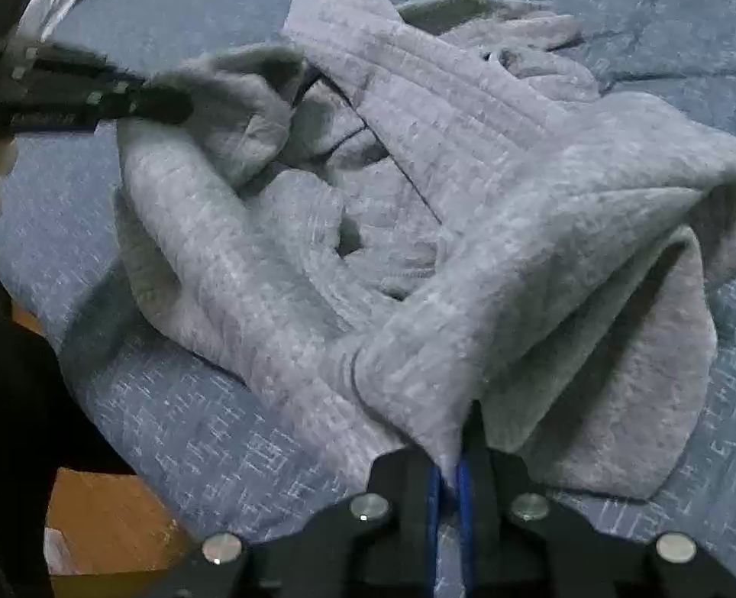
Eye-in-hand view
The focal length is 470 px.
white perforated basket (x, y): White perforated basket not visible
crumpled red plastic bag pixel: Not visible
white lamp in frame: Nope
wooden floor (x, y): <104, 520>
